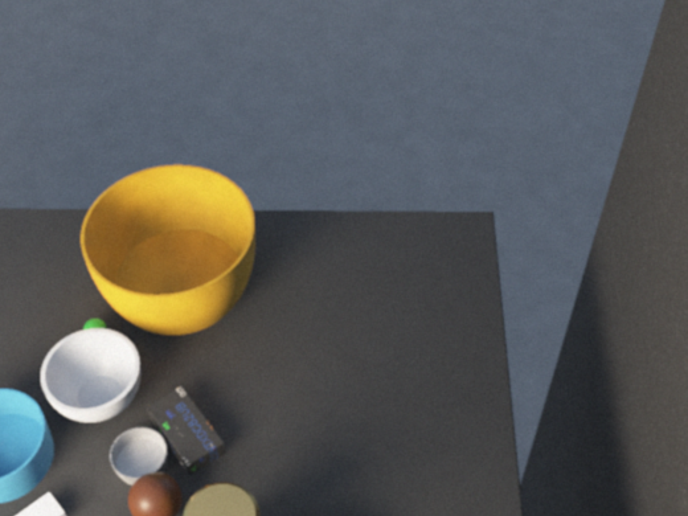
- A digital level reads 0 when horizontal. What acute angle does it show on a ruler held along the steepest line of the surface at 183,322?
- Around 77°
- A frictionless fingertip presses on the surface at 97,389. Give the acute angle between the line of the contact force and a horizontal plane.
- Around 90°
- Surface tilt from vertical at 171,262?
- Around 90°
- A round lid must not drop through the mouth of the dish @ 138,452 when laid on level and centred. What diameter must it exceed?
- Around 2.4 inches
